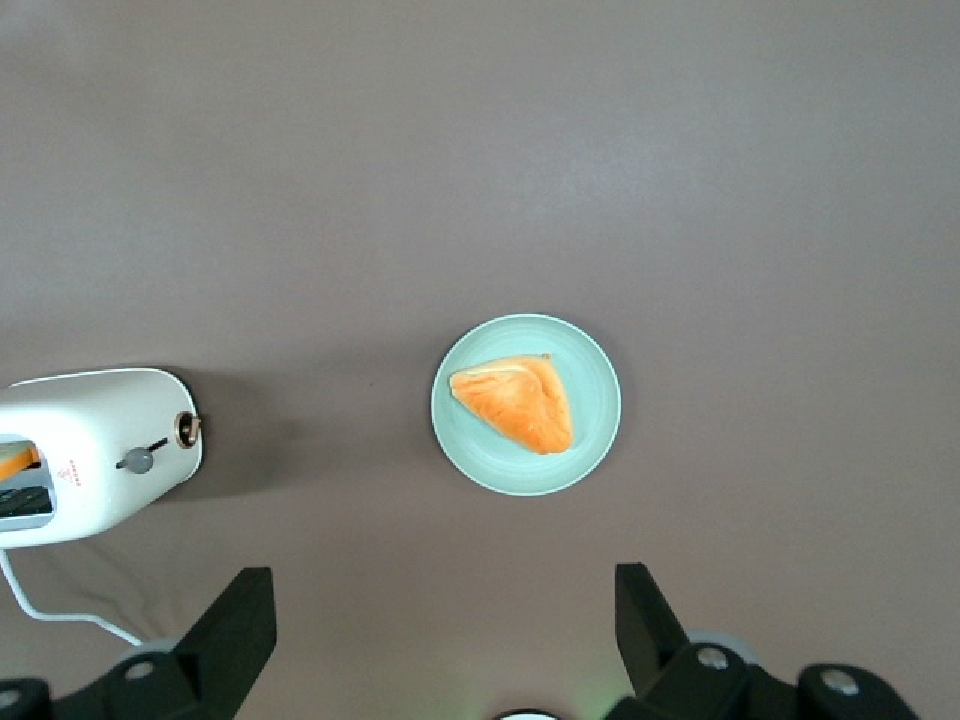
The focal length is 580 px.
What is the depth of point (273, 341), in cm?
62.9
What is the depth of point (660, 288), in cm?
60.6
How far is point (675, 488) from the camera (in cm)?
64.6
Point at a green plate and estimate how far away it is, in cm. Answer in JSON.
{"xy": [477, 450], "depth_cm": 63.7}
